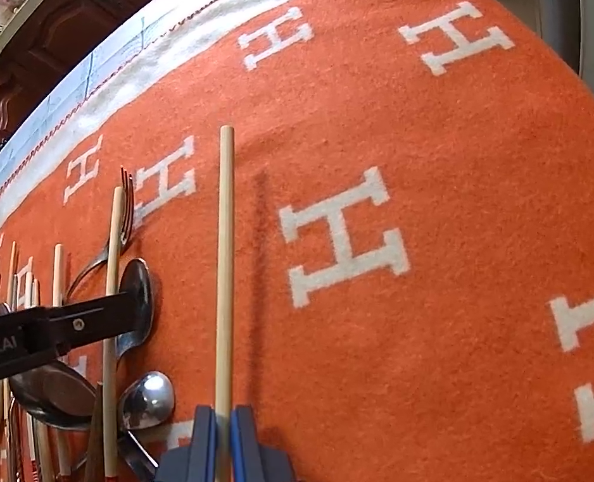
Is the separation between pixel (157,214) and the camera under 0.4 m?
yes
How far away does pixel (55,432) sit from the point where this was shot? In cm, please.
~16.9 cm
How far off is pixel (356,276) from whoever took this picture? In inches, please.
~5.4 in
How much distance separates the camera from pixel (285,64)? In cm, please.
~20.2 cm
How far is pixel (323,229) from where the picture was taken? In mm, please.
~150 mm
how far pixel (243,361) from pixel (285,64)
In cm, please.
~15.8 cm
